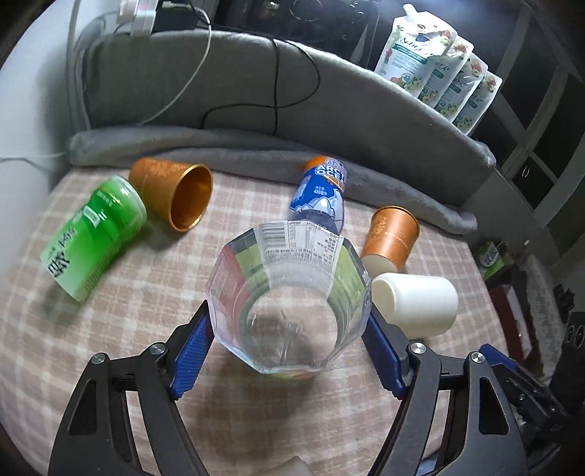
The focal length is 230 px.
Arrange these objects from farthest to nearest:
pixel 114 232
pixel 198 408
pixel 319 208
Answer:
1. pixel 319 208
2. pixel 114 232
3. pixel 198 408

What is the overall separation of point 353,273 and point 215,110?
29.7 centimetres

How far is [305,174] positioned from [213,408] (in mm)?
282

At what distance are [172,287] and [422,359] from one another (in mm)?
203

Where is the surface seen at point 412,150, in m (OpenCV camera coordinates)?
(0.220, -0.165, 0.331)

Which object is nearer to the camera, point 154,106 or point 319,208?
point 319,208

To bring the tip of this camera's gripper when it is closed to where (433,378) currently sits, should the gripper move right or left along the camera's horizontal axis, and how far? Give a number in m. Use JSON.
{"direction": "right", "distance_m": 0.048}

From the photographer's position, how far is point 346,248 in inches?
4.44

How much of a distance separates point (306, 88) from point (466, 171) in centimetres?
37.9

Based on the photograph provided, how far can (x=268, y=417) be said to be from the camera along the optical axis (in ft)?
0.477

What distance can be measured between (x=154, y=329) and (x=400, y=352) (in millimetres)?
185

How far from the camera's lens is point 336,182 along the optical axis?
266 mm

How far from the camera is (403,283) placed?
190 millimetres

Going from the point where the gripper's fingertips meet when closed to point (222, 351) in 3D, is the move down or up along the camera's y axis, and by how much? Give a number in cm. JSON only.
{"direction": "down", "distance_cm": 5.7}

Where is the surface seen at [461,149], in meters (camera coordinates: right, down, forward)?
(0.340, -0.185, 0.316)

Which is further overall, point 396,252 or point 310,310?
point 396,252

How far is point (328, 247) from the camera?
118mm

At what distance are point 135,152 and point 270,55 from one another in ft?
0.737

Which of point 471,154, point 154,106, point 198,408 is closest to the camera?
point 198,408

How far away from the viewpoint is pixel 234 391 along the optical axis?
0.152 meters

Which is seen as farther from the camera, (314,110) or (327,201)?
(314,110)

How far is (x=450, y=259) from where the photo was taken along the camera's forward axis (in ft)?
1.194

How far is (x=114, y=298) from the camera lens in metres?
0.160

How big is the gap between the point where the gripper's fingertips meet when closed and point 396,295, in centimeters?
11.1

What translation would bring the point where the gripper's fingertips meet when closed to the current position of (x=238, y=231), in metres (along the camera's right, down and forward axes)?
(-0.056, -0.048, 0.124)

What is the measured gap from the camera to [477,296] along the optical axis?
12.76 inches

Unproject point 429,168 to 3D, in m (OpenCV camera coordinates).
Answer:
(0.277, -0.146, 0.362)
